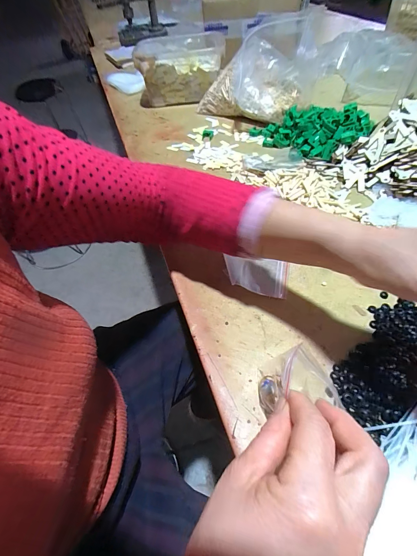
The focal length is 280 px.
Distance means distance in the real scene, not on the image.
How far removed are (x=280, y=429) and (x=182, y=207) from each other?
0.239m

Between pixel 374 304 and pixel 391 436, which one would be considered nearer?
pixel 391 436

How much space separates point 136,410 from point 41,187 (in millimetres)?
328

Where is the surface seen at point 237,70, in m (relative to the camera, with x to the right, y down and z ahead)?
(0.069, -0.490, 0.652)

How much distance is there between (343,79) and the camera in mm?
815

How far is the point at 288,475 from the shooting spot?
13.7 cm

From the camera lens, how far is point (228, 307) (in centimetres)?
36.3

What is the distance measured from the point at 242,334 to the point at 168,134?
1.812ft

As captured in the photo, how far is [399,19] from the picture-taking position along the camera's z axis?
782mm

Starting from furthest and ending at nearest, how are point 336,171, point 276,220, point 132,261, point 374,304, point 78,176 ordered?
point 132,261 → point 336,171 → point 374,304 → point 276,220 → point 78,176

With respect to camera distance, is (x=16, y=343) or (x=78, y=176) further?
(x=78, y=176)

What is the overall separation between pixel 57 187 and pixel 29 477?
230 millimetres

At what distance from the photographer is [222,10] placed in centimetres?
84.7

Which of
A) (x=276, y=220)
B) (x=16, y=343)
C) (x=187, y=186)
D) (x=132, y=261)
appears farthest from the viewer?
(x=132, y=261)

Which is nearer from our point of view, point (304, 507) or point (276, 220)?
point (304, 507)

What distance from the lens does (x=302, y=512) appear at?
0.124 metres

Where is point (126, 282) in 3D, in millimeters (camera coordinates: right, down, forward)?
(-385, 22, 1291)

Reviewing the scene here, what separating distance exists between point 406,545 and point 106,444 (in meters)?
0.299

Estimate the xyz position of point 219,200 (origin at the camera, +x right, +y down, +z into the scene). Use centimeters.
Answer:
(1.1, -8.3, 29.7)

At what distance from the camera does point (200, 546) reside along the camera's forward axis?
13.5cm

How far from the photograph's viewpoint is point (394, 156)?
0.473m

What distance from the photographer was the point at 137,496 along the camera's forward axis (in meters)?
0.368

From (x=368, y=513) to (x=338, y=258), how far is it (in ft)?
0.554
